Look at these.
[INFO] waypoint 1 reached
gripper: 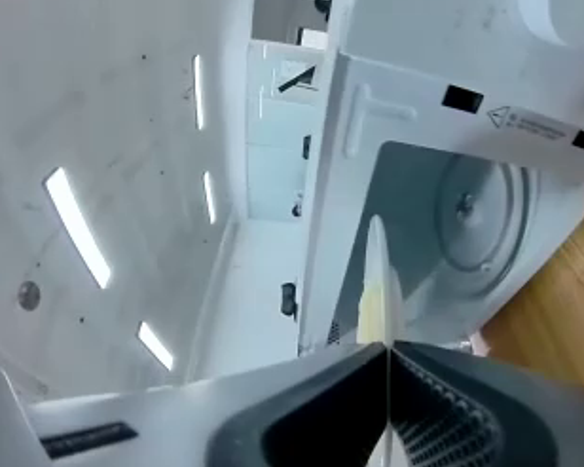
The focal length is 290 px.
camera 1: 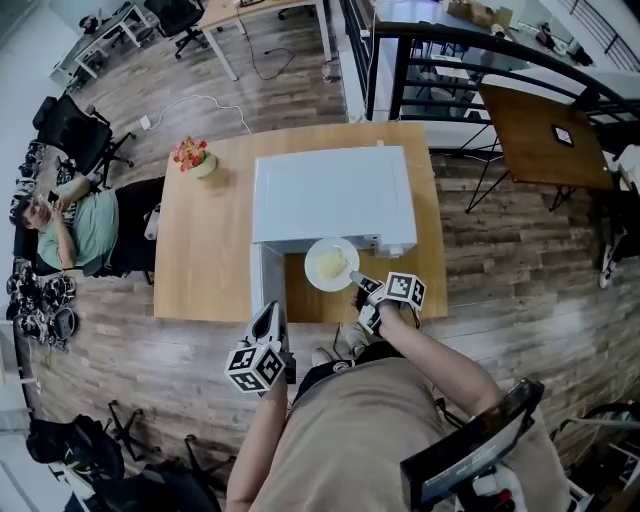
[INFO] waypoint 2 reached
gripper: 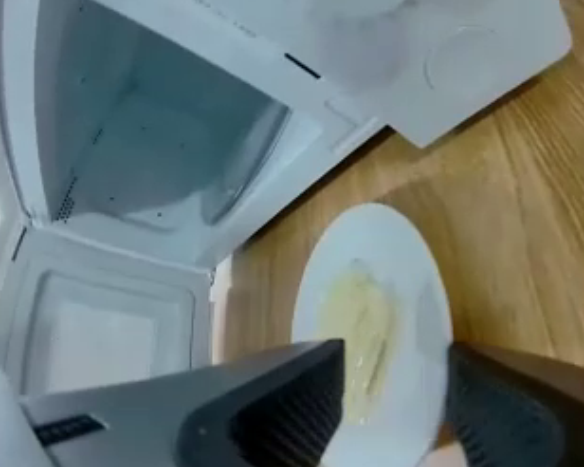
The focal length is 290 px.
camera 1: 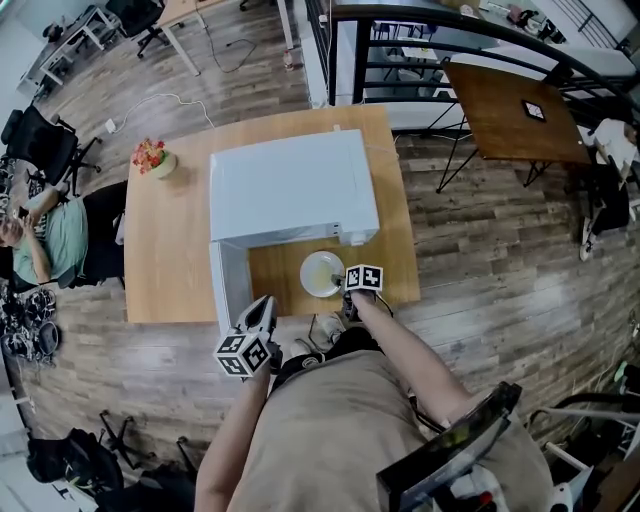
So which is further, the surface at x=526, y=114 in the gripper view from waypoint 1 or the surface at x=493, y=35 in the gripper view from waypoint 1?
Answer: The surface at x=526, y=114 in the gripper view from waypoint 1.
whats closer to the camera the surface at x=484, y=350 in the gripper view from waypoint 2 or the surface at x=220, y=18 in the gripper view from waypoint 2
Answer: The surface at x=484, y=350 in the gripper view from waypoint 2.
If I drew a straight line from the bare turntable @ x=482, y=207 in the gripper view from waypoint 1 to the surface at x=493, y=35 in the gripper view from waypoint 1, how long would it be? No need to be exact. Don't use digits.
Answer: Twenty-eight centimetres.
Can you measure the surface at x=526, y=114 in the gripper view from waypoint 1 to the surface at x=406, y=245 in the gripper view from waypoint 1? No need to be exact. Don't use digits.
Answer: Thirty-three centimetres.
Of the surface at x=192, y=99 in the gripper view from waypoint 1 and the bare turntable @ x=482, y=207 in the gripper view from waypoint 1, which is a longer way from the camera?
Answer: The surface at x=192, y=99 in the gripper view from waypoint 1.
